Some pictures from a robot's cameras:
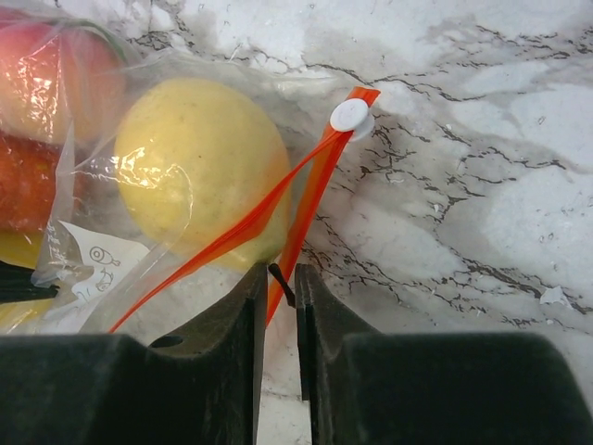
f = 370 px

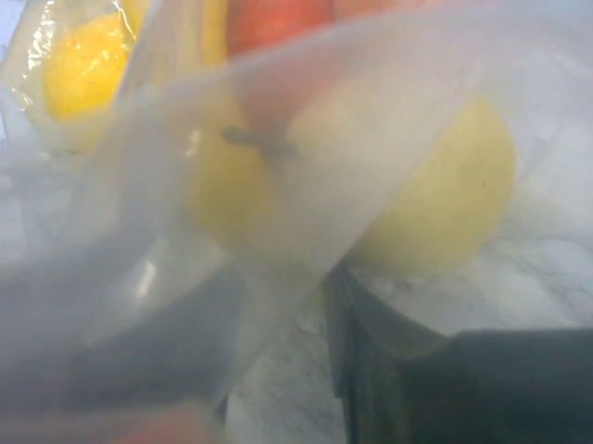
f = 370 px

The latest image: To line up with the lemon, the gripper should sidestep right.
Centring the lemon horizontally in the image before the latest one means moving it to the right.
